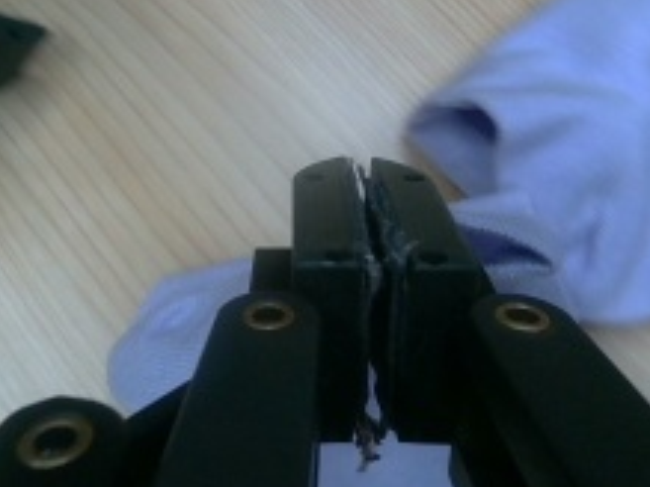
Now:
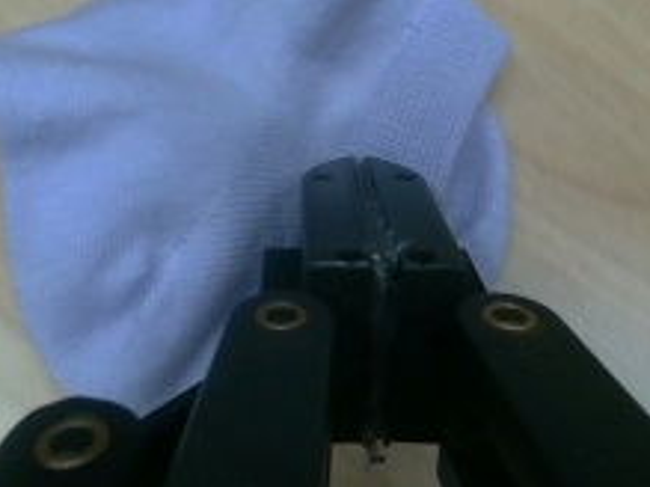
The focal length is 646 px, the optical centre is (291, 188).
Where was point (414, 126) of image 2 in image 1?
out of view
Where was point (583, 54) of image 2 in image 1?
out of view
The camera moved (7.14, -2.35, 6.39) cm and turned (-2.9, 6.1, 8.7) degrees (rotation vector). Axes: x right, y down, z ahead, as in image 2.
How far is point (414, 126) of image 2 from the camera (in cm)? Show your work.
Match in image 1: out of view, so can't triangulate
Estimated depth: about 10.5 cm
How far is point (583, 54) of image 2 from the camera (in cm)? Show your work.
Match in image 1: out of view, so can't triangulate
Estimated depth: about 13.2 cm
